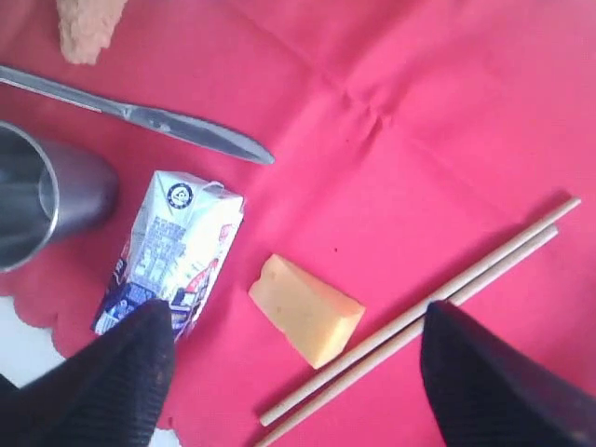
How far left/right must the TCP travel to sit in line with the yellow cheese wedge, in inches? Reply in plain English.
The arm's lateral step to align the jaws with the yellow cheese wedge is 0.4 inches to the right.
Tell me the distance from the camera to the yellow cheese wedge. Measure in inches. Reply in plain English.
As far as I can tell, the yellow cheese wedge is 10.1 inches from the camera.
